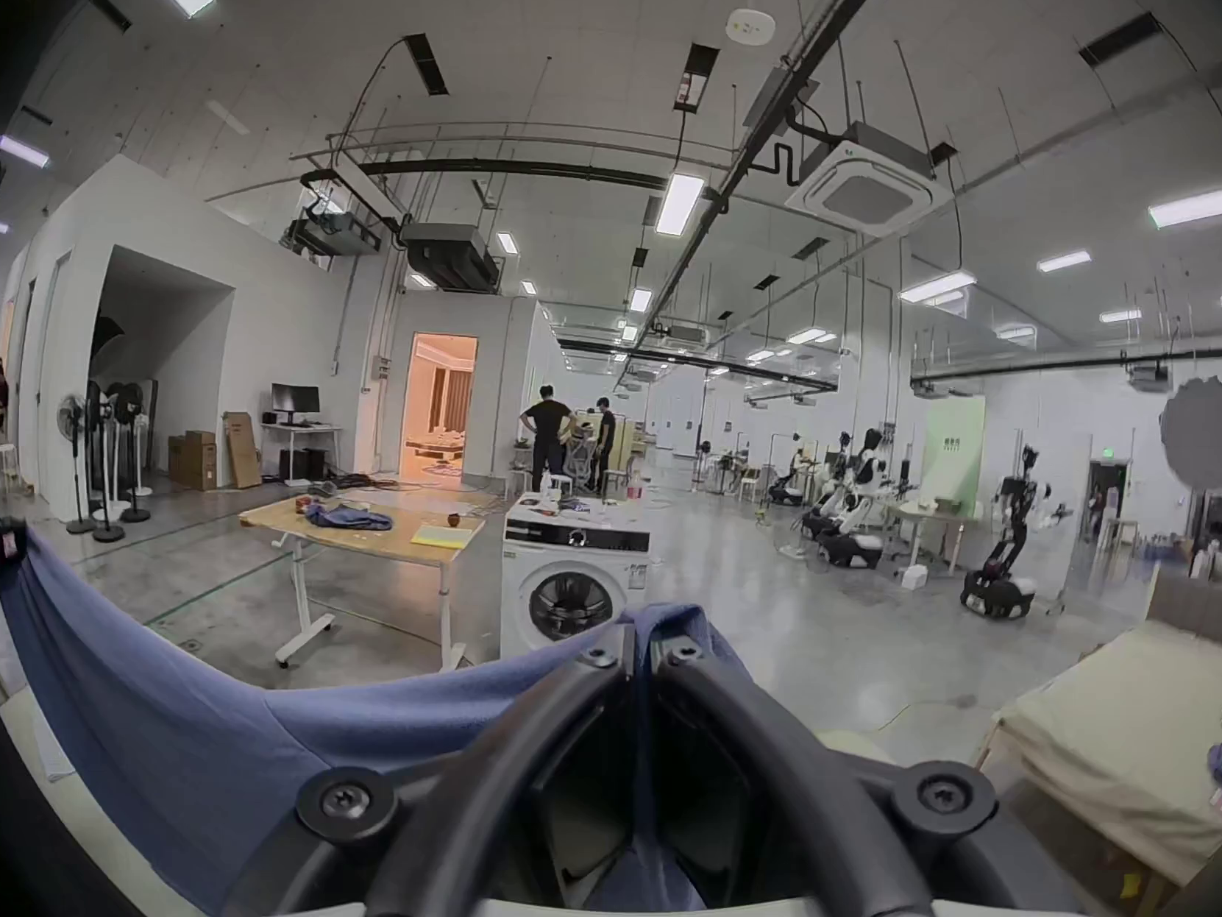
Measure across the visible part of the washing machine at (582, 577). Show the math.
True size: about 59.3 cm
Edge pixels: (502, 576), (647, 579)
Size in pixels = sqrt((647 - 502)^2 + (579 - 576)^2) = 145 px
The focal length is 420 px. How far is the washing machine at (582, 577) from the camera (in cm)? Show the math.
Depth = focal length * true size / size in pixels = 420 * 59.3 / 145 = 171.8 cm
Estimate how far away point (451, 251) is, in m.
4.740
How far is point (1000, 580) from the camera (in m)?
2.721
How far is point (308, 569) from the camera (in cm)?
229.1
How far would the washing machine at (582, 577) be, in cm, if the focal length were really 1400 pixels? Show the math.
Depth = focal length * true size / size in pixels = 1400 * 59.3 / 145 = 572.6 cm
